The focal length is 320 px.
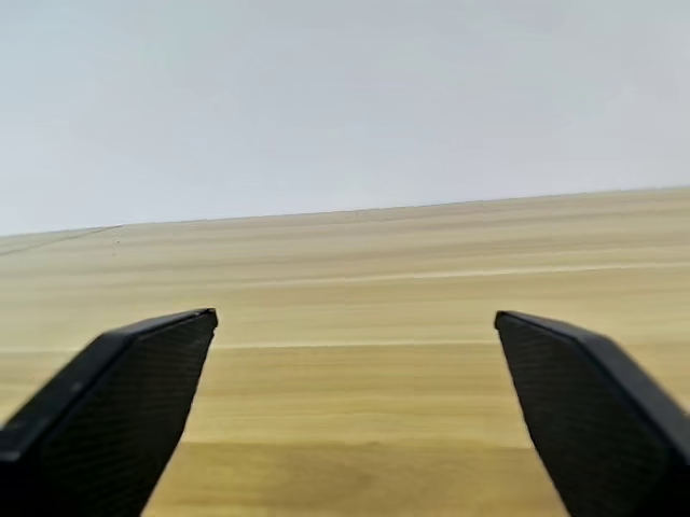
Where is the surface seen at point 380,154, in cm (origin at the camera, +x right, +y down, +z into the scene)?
(4.5, -19.0, 49.3)

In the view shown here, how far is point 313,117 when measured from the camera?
1.556 feet

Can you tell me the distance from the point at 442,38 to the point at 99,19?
489mm

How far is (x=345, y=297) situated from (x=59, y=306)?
28.2cm

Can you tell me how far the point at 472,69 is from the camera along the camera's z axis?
442 mm

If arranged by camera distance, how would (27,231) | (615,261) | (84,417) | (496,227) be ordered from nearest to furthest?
(84,417), (615,261), (496,227), (27,231)

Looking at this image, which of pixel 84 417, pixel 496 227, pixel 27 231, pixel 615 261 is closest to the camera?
pixel 84 417

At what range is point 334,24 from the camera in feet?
1.41

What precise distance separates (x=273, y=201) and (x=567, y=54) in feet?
1.52

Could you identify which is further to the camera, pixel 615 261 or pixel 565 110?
pixel 565 110

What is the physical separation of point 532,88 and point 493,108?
0.05m

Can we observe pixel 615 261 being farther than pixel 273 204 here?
No

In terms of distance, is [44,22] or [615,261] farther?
[44,22]

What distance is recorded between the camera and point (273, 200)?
542 millimetres

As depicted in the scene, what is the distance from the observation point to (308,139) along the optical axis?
1.598ft

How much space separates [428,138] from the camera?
1.574 feet

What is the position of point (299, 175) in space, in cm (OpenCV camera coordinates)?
(-8.1, -16.6, 51.4)

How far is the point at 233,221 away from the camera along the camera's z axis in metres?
0.57

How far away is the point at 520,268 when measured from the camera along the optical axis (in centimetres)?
30.2

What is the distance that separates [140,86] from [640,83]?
0.71m

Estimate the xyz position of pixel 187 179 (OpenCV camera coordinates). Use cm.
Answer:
(-26.5, -16.4, 53.1)

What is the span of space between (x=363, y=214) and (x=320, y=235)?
103mm

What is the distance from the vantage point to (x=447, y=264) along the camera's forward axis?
0.33 meters
